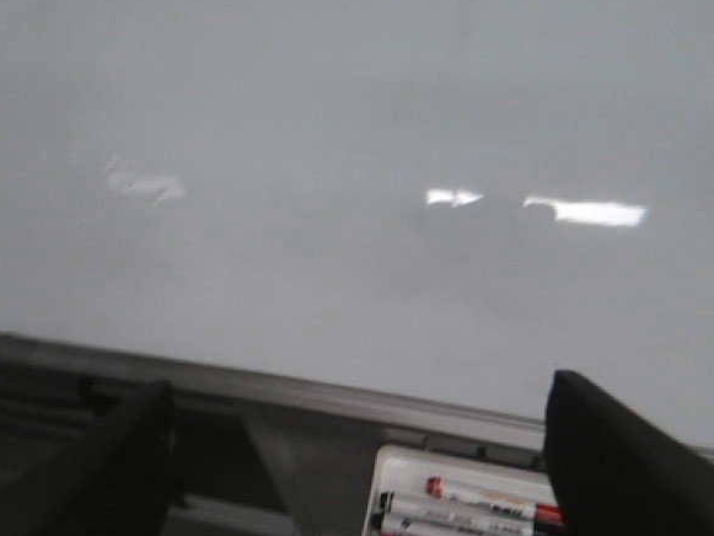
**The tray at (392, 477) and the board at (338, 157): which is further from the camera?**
The tray sits farther back.

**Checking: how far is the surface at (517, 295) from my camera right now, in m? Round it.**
It's roughly 0.32 m from the lens.

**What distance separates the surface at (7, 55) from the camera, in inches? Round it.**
Depth: 14 in.

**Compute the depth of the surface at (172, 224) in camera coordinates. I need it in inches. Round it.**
14 in, roughly.

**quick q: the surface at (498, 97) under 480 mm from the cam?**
Yes

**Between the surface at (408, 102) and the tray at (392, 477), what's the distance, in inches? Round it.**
approx 12 in

